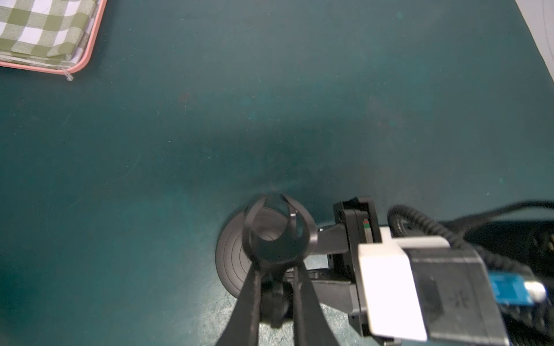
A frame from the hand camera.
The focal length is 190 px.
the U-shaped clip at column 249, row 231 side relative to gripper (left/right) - Left
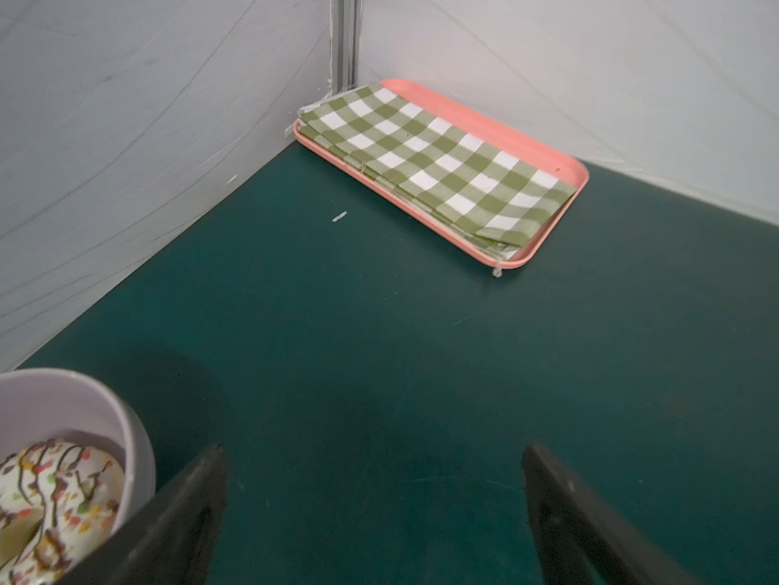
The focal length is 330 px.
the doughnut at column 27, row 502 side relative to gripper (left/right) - Left
